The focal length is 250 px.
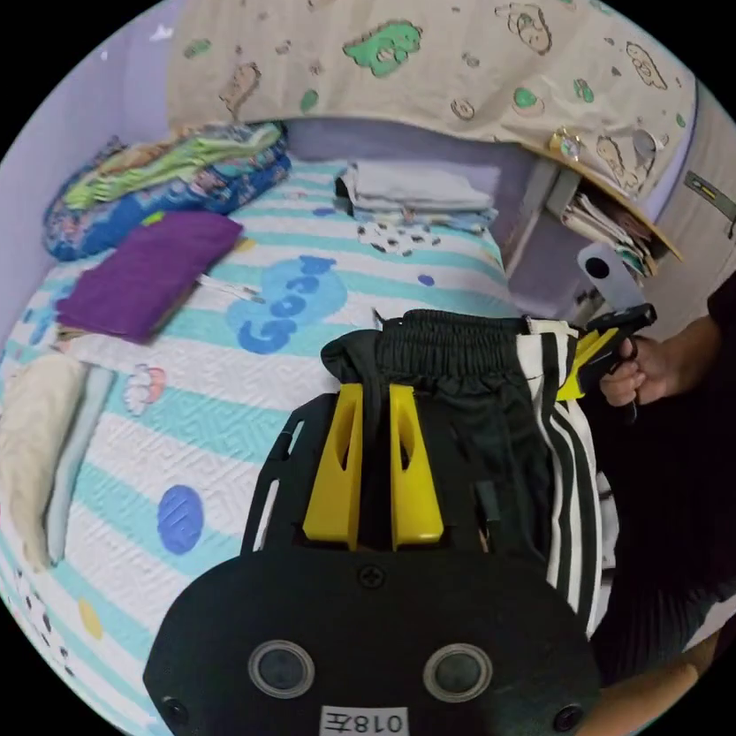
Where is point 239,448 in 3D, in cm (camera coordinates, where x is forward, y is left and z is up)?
(27.0, 15.7, -9.5)

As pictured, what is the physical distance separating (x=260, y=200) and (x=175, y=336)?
642 mm

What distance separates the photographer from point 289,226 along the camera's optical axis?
1.977 feet

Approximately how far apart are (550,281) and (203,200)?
1600 mm

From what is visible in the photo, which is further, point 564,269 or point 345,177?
point 564,269

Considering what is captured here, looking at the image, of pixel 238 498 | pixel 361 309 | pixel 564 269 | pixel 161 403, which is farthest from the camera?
pixel 564 269

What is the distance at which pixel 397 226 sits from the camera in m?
0.649

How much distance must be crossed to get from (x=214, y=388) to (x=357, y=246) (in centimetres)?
44.9

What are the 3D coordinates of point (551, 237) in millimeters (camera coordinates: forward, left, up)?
(885, -852, 632)

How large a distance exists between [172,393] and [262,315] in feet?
0.634

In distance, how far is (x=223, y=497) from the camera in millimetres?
233

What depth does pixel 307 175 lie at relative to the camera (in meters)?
0.869

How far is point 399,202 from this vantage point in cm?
61.9

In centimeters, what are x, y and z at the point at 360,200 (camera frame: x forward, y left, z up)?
(60.7, 2.6, 46.7)

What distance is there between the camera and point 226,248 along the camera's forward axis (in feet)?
1.579

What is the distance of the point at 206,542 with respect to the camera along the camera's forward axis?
199mm

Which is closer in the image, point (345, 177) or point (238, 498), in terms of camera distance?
point (238, 498)

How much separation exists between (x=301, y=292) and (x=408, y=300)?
0.199m

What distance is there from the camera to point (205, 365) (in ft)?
1.089

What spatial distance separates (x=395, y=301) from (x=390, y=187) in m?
0.412

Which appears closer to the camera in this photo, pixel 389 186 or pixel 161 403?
pixel 161 403

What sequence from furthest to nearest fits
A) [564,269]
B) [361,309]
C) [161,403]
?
[564,269] > [361,309] > [161,403]

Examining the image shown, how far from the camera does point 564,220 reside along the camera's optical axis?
1.958ft
